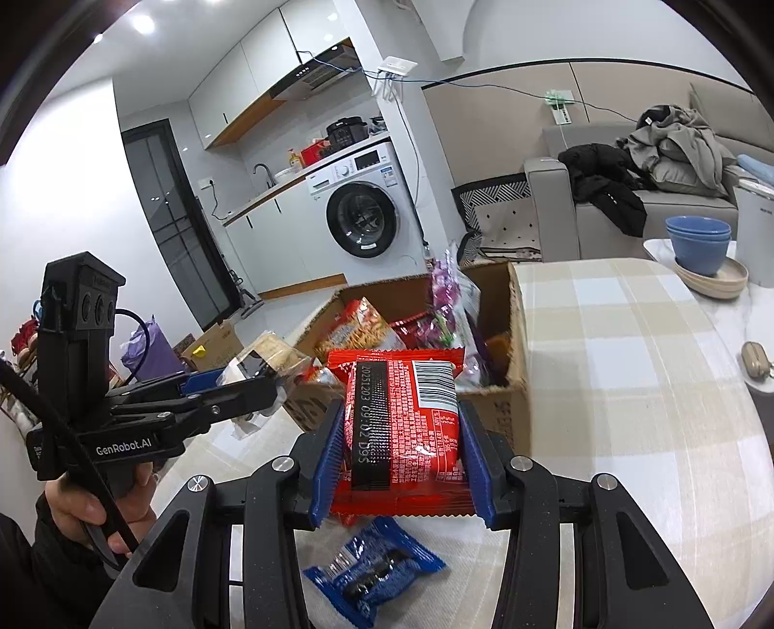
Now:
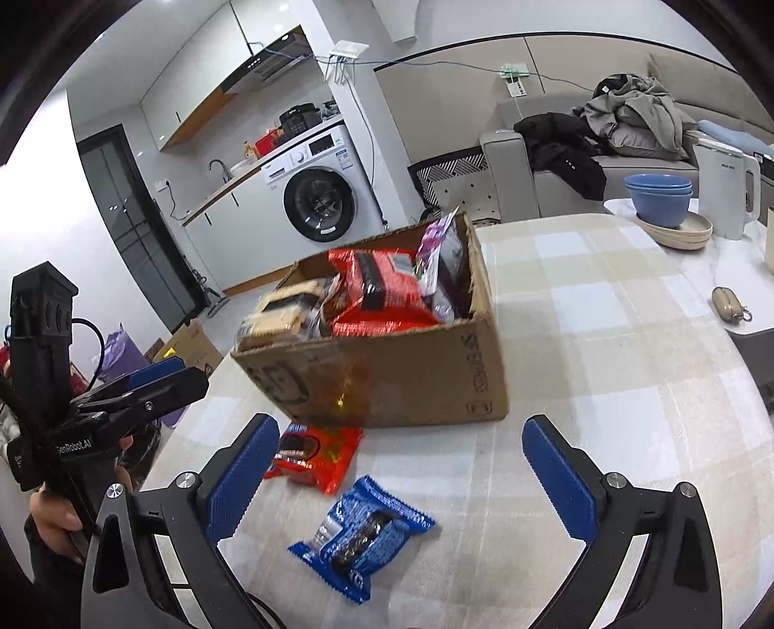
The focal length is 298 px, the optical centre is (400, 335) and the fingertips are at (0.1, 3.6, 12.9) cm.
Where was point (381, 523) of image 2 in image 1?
[394, 561]
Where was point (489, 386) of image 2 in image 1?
[515, 447]
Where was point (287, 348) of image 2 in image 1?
[323, 387]
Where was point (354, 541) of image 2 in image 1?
[367, 574]
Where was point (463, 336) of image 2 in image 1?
[497, 403]
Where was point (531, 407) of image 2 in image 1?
[551, 462]
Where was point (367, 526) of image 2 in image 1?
[381, 562]
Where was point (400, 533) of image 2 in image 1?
[411, 572]
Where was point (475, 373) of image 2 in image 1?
[503, 435]
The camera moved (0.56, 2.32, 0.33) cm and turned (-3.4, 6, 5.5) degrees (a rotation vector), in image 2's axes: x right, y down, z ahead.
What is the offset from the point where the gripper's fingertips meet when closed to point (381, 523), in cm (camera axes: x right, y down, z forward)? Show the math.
Match in image 1: (394, 561)
Lens distortion: too large to triangulate
Estimated depth: about 16.7 cm
Right of the camera: about -1.3 cm
Down from the camera: about 12.3 cm
From the fingertips = (right, down, depth) - fingertips = (-1.3, 12.3, 16.7) - (0.1, 3.6, 12.9) = (-1.4, 8.7, 3.8) cm
Would the fingertips close on that exact spot? no
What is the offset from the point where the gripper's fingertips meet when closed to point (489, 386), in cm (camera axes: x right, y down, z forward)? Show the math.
Match in image 1: (515, 447)
Lens distortion: too large to triangulate
Estimated depth: about 19.3 cm
Right of the camera: about 6.0 cm
Down from the camera: about 3.4 cm
From the fingertips = (right, down, depth) - fingertips = (6.0, 3.4, 19.3) - (0.1, 3.6, 12.9) = (5.9, -0.2, 6.4) cm
Would the fingertips close on that exact spot? no
